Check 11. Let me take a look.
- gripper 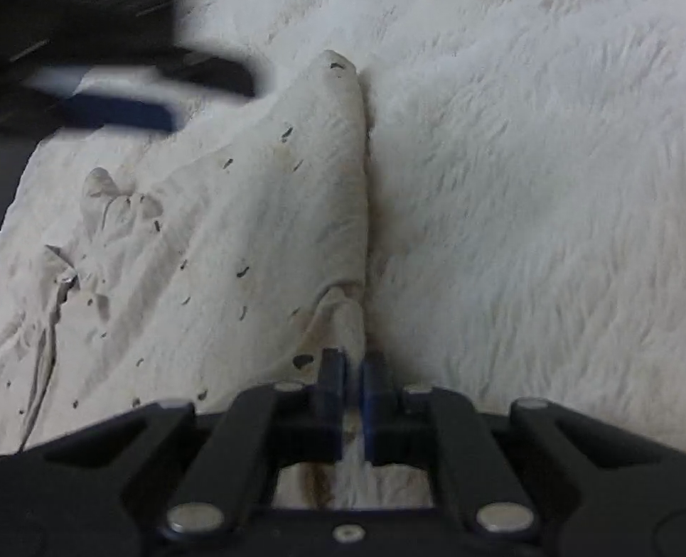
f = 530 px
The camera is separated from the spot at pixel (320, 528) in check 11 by 2.3 inches.
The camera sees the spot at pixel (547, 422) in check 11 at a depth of 3.2 inches.
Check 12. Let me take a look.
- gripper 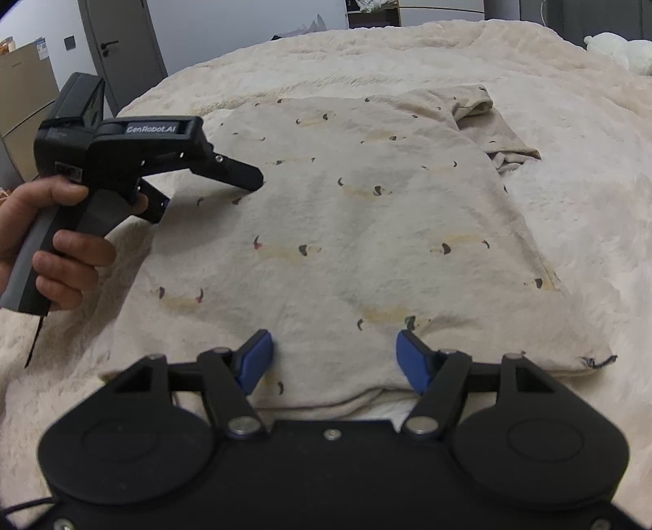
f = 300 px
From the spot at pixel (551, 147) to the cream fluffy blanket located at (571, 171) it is 2.0 inches.
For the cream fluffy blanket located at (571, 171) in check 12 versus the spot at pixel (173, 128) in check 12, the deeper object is the cream fluffy blanket located at (571, 171) in check 12.
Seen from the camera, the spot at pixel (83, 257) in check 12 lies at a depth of 6.1 inches.
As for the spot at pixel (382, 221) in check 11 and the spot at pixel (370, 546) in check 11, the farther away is the spot at pixel (382, 221) in check 11.
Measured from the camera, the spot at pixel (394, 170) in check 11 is 7.3 inches away.
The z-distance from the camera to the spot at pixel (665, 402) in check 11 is 3.6 inches.
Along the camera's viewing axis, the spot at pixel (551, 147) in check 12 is 10.1 inches out.
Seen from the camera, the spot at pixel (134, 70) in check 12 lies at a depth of 62.3 inches.
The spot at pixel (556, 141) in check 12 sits 10.4 inches from the camera.
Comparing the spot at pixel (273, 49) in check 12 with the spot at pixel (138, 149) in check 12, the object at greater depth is the spot at pixel (273, 49) in check 12.
